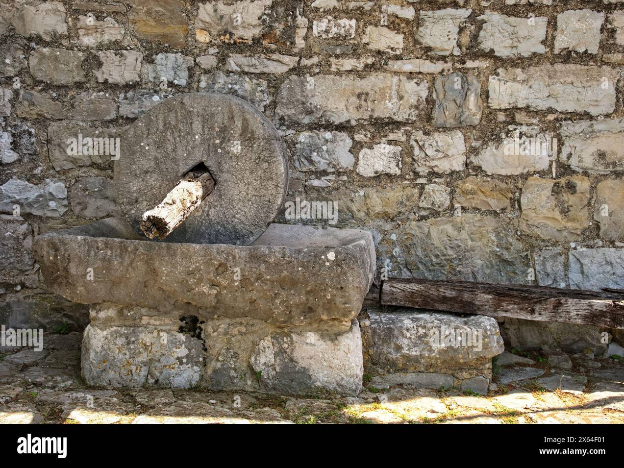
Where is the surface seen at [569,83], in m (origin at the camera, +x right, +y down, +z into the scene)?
(1.54, -0.90, 3.10)

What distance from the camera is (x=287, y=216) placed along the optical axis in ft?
10.8

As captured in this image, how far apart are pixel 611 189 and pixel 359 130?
1.57 metres

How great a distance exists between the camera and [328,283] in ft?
7.46

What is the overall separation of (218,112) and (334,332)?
3.99 ft

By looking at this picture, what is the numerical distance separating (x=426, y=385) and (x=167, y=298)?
52.8 inches

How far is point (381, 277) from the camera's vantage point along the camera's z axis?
3.27 meters

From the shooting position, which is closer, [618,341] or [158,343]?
[158,343]

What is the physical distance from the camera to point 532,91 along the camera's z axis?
3119 millimetres

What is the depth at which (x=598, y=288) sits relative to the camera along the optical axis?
3155 millimetres

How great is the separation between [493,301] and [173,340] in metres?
1.62

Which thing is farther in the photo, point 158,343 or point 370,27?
point 370,27

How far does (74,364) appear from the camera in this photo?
2.71m

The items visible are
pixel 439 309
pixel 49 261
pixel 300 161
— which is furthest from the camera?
pixel 300 161

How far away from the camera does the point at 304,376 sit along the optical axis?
243 centimetres

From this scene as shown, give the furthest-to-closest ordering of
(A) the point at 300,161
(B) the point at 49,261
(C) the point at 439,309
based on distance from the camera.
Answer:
(A) the point at 300,161
(C) the point at 439,309
(B) the point at 49,261

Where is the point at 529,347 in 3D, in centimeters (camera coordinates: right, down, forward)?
(133, 70, 318)

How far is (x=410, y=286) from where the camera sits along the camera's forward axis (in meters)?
2.77

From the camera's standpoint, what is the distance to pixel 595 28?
3.06 m

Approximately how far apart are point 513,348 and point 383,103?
1.70m

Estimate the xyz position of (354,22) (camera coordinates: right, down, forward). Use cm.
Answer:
(26, -128, 315)

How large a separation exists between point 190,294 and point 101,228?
80 centimetres

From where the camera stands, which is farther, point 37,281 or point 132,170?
point 37,281
